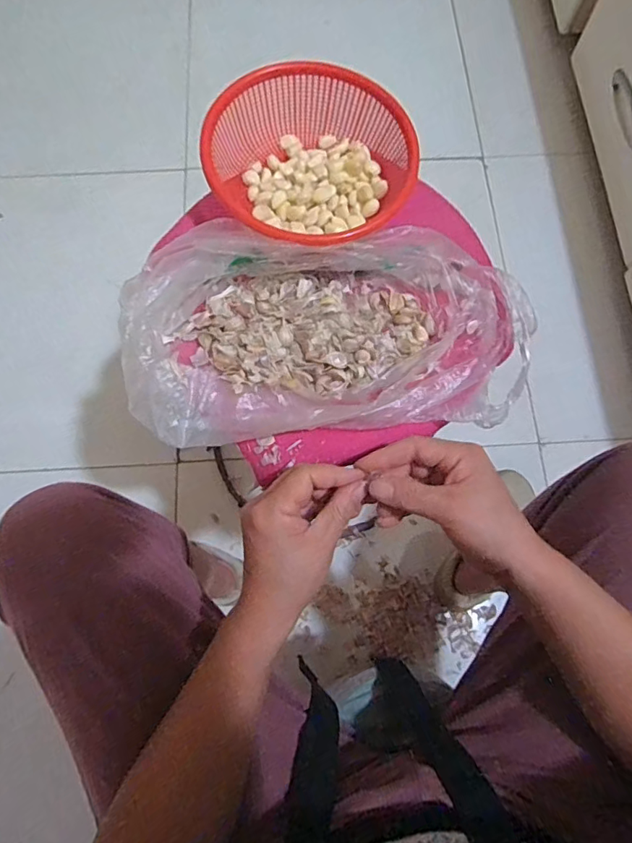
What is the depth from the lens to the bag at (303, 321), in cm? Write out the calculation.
Opposite edges: (120, 344), (533, 311)
Physical span parallel to the image plane ≈ 31.7 cm
Apparent span = √((533 - 120)² + (344 - 311)²) = 414 px
Focal length ≈ 500 px
Depth = focal length · physical span / apparent span = 500 · 31.7 / 414 = 38.3 cm
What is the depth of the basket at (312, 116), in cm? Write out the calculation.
Opposite edges: (199, 155), (420, 155)
Physical span parallel to the image plane ≈ 18.3 cm
Apparent span = 420 - 199 = 221 px
Depth = focal length · physical span / apparent span = 500 · 18.3 / 221 = 41.4 cm
